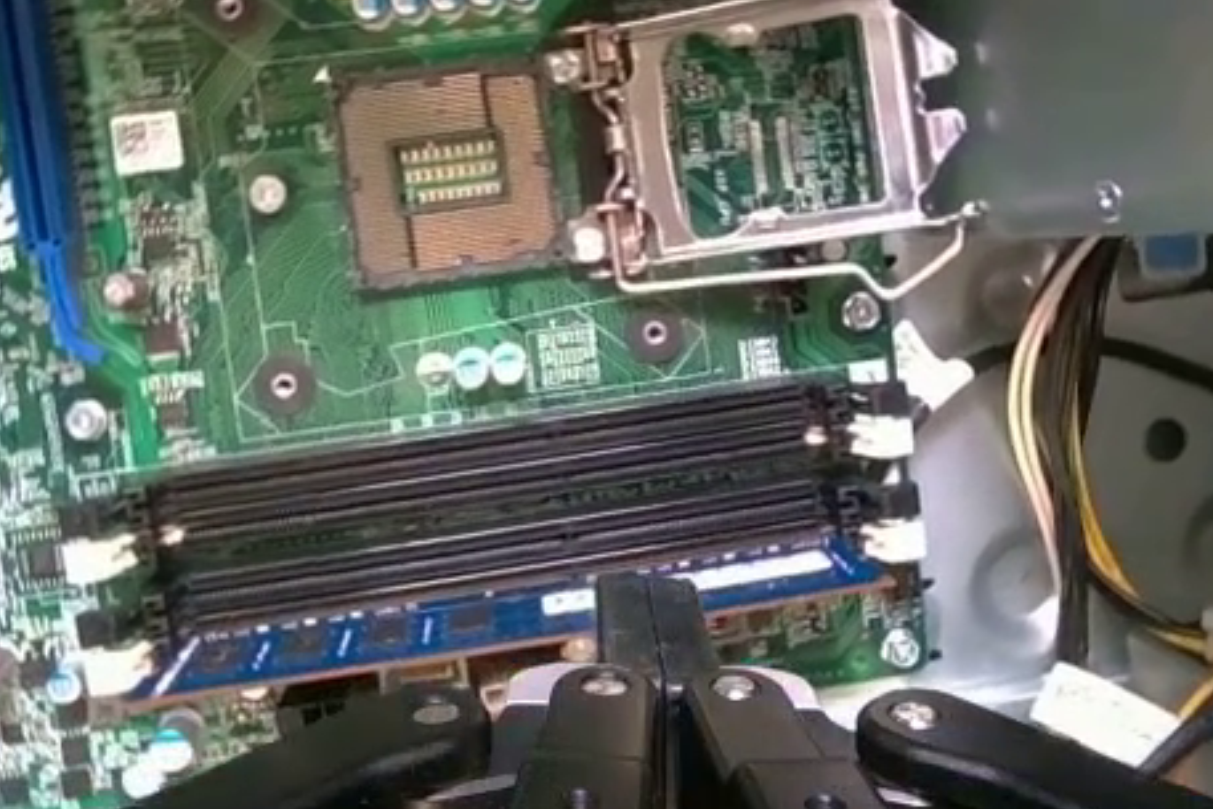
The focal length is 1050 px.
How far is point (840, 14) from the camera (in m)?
0.20
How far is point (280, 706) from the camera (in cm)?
20.6
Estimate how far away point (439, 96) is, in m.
0.21
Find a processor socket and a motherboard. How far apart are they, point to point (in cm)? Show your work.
Processor socket: pixel (449, 171), depth ≈ 21.0 cm
Motherboard: pixel (253, 303), depth ≈ 20.8 cm
Gap across the image ≈ 4.7 cm
Depth gap = 21.0 - 20.8 = 0.2 cm
Straight-line distance = √(gap across the image² + depth gap²) = √(4.7² + 0.2²) = 4.7 cm
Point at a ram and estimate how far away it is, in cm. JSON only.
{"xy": [383, 635], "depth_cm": 18.9}
